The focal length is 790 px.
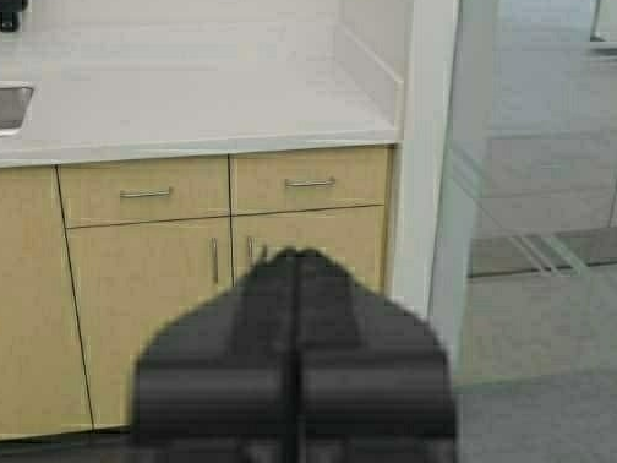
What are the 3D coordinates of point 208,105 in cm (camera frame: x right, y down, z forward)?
(-21.3, -26.8, 168.1)

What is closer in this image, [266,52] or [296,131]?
[296,131]

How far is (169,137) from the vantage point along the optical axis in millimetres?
1517

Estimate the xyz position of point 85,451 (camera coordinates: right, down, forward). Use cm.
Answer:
(-51.7, 51.0, 183.5)

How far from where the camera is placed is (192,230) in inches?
63.44

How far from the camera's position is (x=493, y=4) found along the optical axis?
1444 millimetres

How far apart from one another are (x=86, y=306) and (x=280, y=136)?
0.54 metres

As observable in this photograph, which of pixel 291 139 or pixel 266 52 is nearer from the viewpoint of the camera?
pixel 291 139

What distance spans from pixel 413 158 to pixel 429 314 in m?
0.39

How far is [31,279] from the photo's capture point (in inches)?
62.76

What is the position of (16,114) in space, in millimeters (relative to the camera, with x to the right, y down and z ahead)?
(-680, -273, 1839)

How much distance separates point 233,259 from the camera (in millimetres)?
1657

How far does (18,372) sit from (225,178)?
0.62 metres

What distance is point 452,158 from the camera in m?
1.61

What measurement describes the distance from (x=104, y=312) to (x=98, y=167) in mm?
329

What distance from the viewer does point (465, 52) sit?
1.50m

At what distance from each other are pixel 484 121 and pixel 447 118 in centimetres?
7.6

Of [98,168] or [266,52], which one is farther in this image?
[266,52]

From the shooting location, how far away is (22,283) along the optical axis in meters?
1.59

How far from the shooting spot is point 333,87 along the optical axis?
1800mm

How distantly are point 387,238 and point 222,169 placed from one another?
0.40 metres
